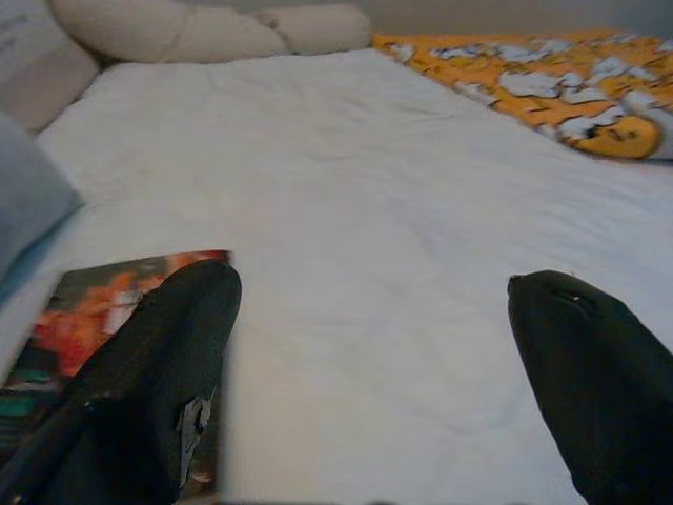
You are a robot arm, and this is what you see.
### Between the surface at (296, 57) and the surface at (269, 405), which is nearer the lens? Return JSON.
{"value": "surface at (269, 405)"}

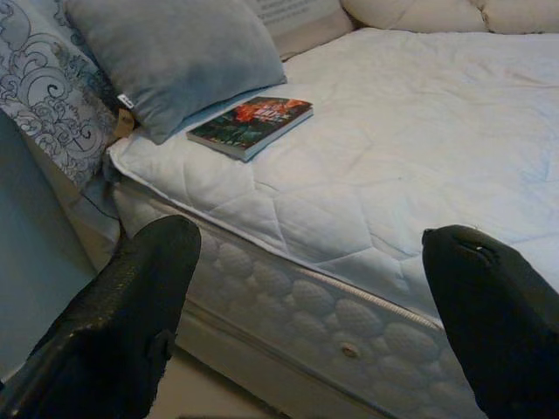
### Between the surface at (438, 278) and the surface at (222, 12), which is nearer the lens? Return JSON.
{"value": "surface at (438, 278)"}

